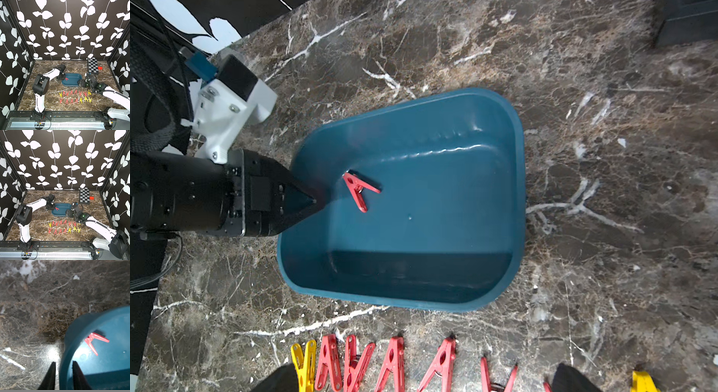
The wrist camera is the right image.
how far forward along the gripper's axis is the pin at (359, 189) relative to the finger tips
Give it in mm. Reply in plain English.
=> The axial distance from the jaws to the pin at (359, 189) is 235 millimeters.
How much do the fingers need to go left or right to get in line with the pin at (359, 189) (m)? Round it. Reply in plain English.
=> The lateral move that lines the hand up with the pin at (359, 189) is 0.08 meters to the left.
